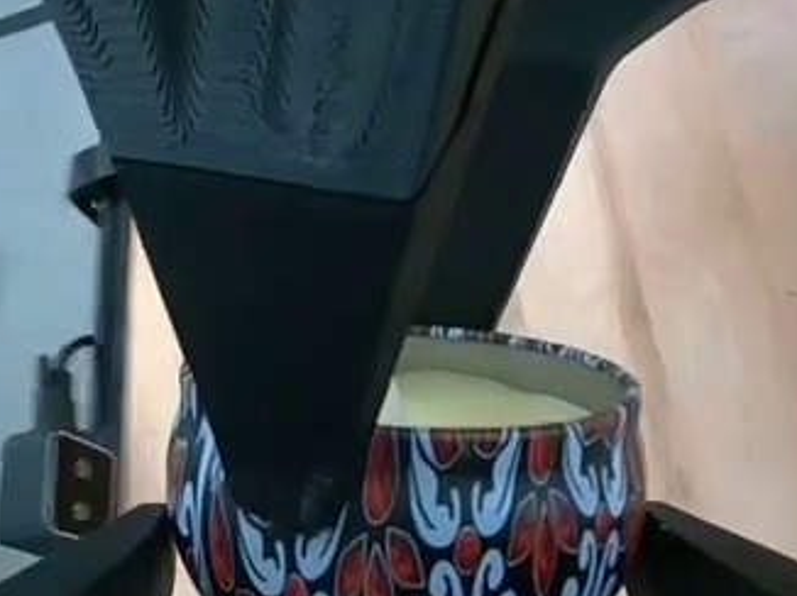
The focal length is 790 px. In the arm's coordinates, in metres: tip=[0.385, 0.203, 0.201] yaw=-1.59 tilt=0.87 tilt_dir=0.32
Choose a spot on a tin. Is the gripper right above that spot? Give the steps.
Tin: pixel (482, 563)
Going straight down, the gripper lands at: (393, 531)
Gap right in the picture ≈ 0.015 m
Gap up in the picture ≈ -0.011 m
Picture right, in the arm's axes = (cos(yaw), sin(yaw)) = (cos(-1.59), sin(-1.59)) = (-0.019, -1.000)
Picture up, in the arm's axes = (-sin(yaw), cos(yaw)) = (1.000, -0.019)
Move = gap right × picture right + gap up × picture up = 0.015 × (-0.019, -1.000) + (-0.011) × (1.000, -0.019) = (-0.011, -0.015) m
Target = tip + move = (0.385, 0.203) + (-0.011, -0.015) = (0.374, 0.188) m
Distance to move = √((-0.011)² + (-0.015)²) = 0.019 m
Lined up (within 0.02 m)? 0.019 < 0.02, so yes
